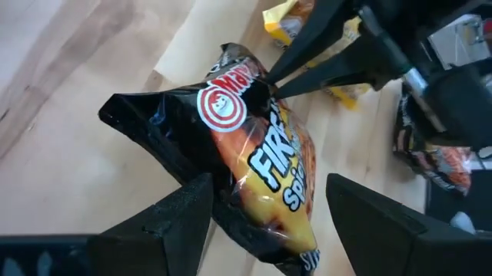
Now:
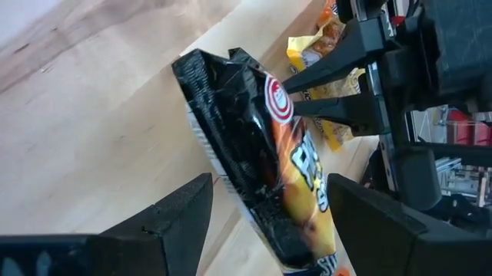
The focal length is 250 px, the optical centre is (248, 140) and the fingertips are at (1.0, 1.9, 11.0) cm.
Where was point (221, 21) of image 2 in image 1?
[184, 23]
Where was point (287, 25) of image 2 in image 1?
[257, 1]
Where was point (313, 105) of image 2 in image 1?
[312, 76]
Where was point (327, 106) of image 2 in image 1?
[327, 69]
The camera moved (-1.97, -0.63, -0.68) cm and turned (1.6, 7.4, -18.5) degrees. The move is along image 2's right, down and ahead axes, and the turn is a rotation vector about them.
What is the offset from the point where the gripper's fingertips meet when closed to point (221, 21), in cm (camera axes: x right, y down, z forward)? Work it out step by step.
Match in image 1: (184, 23)
Lens distortion: small
With the camera's turn undone = (184, 23) rotated by (-1.6, -7.4, 18.5) degrees = (191, 8)
Shift in x = 191 - 221 = -30 px
Pixels from centre = 191 - 248 = -57 px
Depth = (focal length · move right - pixels from centre · move ahead) / shift = (250 · (-1.97) - (-57) · (-0.68)) / (-30) = (-492.5 - 38.76) / (-30) = -531.26 / (-30) = 17.7 cm
Right of the camera = (x - centre x) · depth / focal length = (221 - 248) · 17.7 / 250 = -1.9 cm
Down from the camera = (y - centre y) · depth / focal length = (21 - 140) · 17.7 / 250 = -8.4 cm
From the fingertips = (right, down, depth) - fingertips = (-1.9, -8.4, 17.7) - (1.0, 1.9, 11.0) = (-2.9, -10.3, 6.7) cm
Between the fingers? no
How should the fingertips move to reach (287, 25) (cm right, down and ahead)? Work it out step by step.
Match in image 1: (257, 1)
Lens distortion: small
With the camera's turn undone = (257, 1) rotated by (-1.6, -7.4, 18.5) degrees = (267, 16)
Shift in x = 267 - 287 = -20 px
Pixels from centre = 267 - 248 = 19 px
Depth = (focal length · move right - pixels from centre · move ahead) / shift = (250 · (-1.97) - 19 · (-0.68)) / (-20) = (-492.5 - (-12.92)) / (-20) = -479.58 / (-20) = 24.0 cm
Right of the camera = (x - centre x) · depth / focal length = (287 - 248) · 24.0 / 250 = 3.7 cm
Down from the camera = (y - centre y) · depth / focal length = (25 - 140) · 24.0 / 250 = -11.0 cm
From the fingertips = (right, down, depth) - fingertips = (3.7, -11.0, 24.0) - (1.0, 1.9, 11.0) = (2.7, -12.9, 13.0) cm
Between the fingers? no
